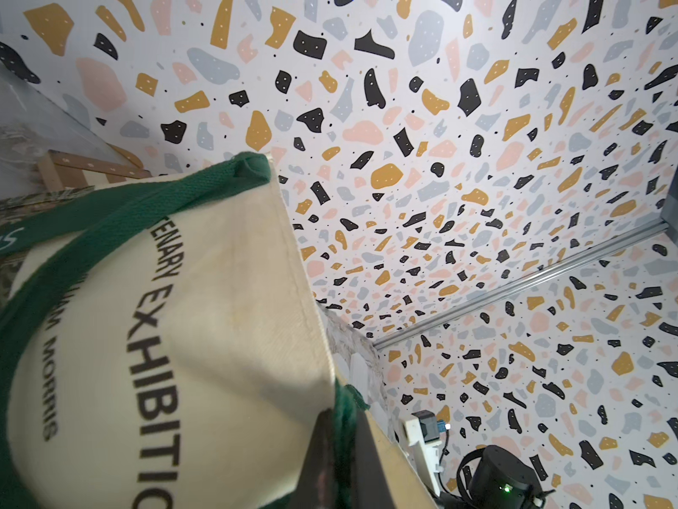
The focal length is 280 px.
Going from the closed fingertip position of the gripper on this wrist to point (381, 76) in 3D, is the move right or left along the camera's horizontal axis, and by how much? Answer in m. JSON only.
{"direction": "right", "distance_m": 0.062}

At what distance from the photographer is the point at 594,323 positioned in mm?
798

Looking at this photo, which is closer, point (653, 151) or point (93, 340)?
point (93, 340)

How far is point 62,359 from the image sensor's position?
12.2 centimetres

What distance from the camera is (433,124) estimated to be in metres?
0.506

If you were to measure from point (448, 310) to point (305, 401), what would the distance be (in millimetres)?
1023

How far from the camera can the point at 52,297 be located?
0.467 feet

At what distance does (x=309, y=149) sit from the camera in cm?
50.7

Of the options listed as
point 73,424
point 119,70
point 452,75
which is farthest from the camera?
point 452,75

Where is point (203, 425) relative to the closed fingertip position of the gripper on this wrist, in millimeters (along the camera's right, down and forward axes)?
(-50, 1, 5)

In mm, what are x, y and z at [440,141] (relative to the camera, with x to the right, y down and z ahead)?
(190, -196, 534)

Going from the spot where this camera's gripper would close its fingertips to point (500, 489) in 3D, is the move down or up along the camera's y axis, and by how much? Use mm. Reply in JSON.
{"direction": "down", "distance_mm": 203}

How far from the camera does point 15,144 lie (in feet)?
1.093

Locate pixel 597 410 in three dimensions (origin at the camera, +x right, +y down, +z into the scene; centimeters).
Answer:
(67.8, 38.3, 71.3)

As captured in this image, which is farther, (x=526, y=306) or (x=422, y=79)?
(x=526, y=306)

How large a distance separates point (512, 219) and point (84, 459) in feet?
2.721

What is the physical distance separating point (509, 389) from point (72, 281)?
39.67 inches

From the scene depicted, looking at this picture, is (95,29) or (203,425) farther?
(95,29)

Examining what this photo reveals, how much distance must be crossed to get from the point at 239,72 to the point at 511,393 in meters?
0.991

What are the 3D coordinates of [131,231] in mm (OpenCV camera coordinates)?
(-112, -11, 159)

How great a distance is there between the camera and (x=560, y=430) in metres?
0.732

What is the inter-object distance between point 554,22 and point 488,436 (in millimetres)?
906

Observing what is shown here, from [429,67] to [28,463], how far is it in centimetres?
53.8

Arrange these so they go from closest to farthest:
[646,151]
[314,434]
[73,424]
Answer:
[314,434] < [73,424] < [646,151]

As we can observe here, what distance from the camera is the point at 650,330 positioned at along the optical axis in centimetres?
73.3

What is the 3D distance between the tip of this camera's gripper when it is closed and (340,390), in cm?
1.6

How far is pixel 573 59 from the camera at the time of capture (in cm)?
46.5
